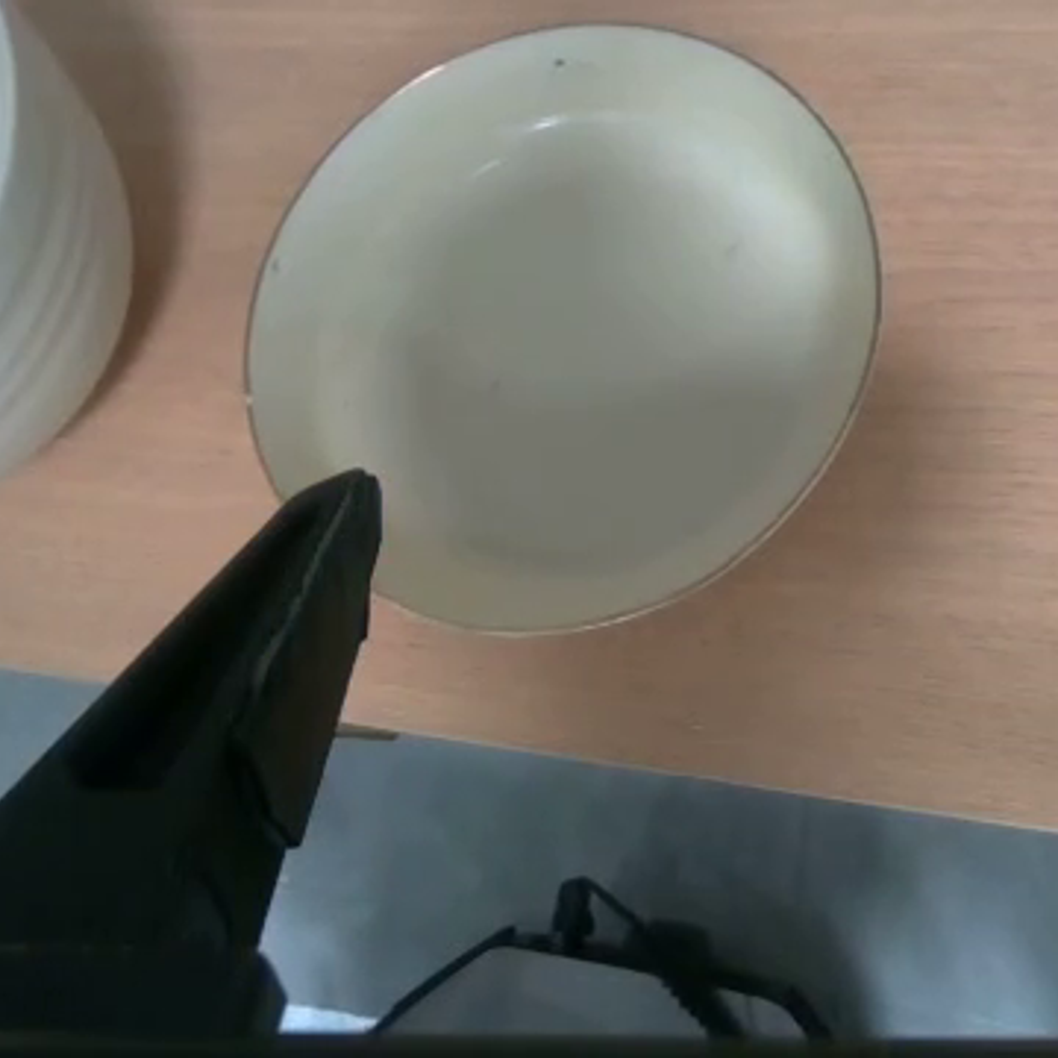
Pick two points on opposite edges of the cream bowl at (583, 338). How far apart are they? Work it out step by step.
Actual span ≈ 13.9 cm
Edges: (365, 120), (770, 525)
Apparent span = √((770 − 365)² + (525 − 120)²) = 573 px
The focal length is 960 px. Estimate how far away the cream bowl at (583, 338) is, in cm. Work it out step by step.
Distance from the camera = focal length × actual span / apparent span = 960 × 13.9 / 573 = 23.3 cm
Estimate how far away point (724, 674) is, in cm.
21.5
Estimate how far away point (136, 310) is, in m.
0.28
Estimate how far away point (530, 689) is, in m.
0.22
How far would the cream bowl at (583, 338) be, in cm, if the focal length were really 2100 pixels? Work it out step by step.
Distance from the camera = focal length × actual span / apparent span = 2100 × 13.9 / 573 = 50.9 cm
